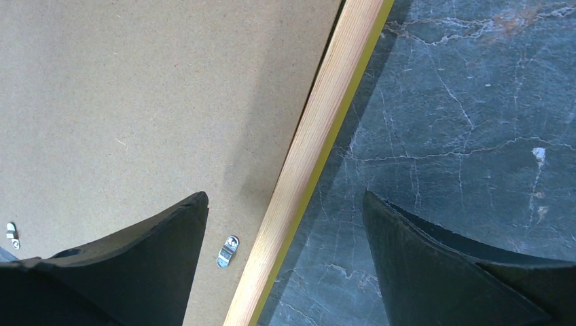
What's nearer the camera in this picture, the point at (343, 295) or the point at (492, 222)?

The point at (492, 222)

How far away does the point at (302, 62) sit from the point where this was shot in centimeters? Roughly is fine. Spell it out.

Fifteen centimetres

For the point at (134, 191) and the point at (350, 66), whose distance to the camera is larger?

The point at (134, 191)

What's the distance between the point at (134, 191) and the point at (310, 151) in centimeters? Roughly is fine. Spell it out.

Thirteen centimetres

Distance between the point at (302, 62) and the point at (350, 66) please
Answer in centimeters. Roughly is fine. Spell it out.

Four centimetres

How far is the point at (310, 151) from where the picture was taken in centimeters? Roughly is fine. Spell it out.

Thirteen centimetres

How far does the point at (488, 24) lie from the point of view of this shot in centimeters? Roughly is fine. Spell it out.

Twelve centimetres

